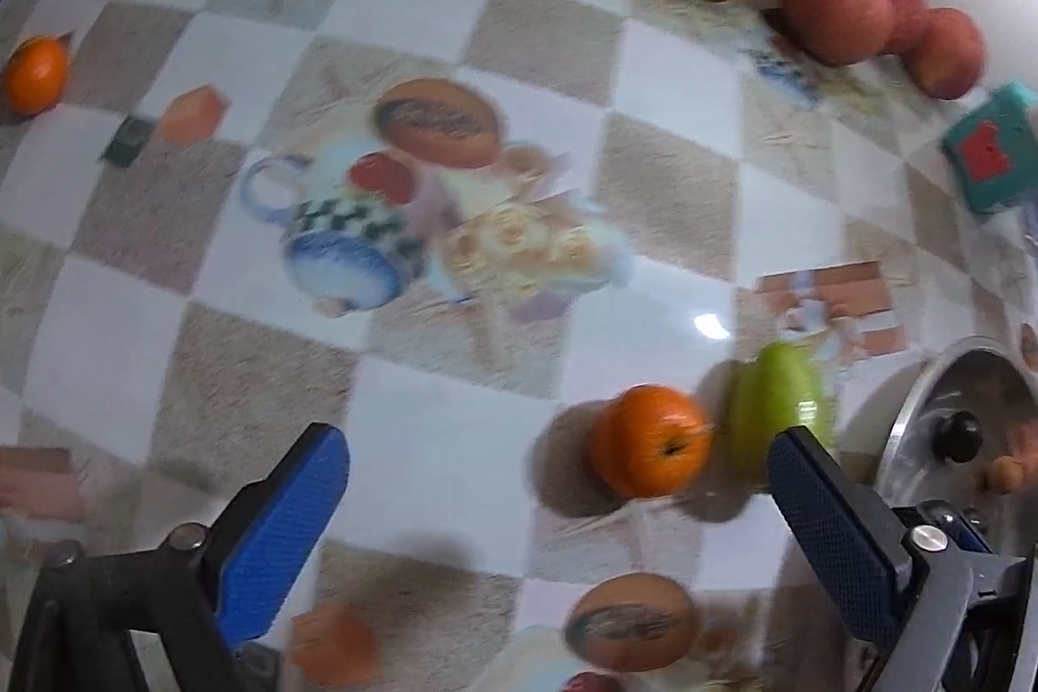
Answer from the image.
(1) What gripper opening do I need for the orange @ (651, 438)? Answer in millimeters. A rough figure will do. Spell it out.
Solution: thirty-eight millimetres
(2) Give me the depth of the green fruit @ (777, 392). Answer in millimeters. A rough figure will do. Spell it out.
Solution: one hundred sixty-three millimetres
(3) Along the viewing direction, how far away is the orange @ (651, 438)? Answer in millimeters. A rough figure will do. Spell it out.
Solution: one hundred forty-seven millimetres
